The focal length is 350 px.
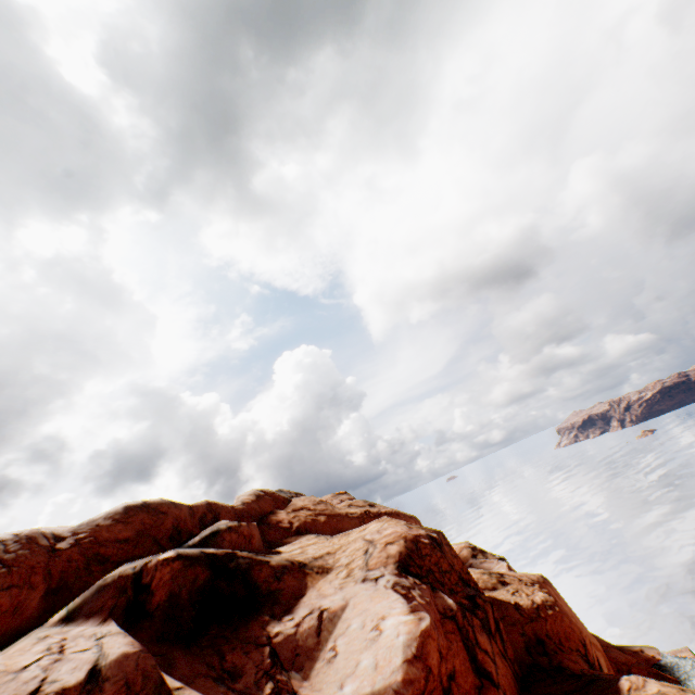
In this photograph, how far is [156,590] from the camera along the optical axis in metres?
16.3

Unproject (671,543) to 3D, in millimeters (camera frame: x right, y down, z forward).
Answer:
(52850, 31958, 56656)

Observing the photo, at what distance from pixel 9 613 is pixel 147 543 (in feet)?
20.7

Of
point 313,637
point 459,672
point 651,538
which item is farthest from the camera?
point 651,538

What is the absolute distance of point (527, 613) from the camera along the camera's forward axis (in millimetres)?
22734

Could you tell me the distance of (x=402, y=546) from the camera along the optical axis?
20.3 metres

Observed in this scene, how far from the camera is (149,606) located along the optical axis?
1616 cm

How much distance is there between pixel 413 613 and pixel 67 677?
12.3 m

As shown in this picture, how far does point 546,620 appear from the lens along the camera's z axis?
22.2 meters

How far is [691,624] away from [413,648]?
159ft

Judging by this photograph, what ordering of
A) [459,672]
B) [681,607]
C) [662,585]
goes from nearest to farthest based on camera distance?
[459,672], [681,607], [662,585]

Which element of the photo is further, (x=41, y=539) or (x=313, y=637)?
(x=41, y=539)

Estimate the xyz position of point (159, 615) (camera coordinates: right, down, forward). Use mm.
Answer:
(-8595, 12211, 15852)

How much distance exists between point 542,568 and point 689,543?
2476cm

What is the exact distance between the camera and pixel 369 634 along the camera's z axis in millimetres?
14234

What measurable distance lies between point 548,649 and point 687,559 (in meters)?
49.2

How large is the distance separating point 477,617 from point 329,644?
760cm

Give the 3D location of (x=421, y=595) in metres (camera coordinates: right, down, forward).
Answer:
(3.46, 11.54, 16.16)

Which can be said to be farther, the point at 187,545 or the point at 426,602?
the point at 187,545

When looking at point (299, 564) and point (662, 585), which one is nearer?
point (299, 564)

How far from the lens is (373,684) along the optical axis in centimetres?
1213

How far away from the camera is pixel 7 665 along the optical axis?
473 inches

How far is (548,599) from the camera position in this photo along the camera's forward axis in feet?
78.6
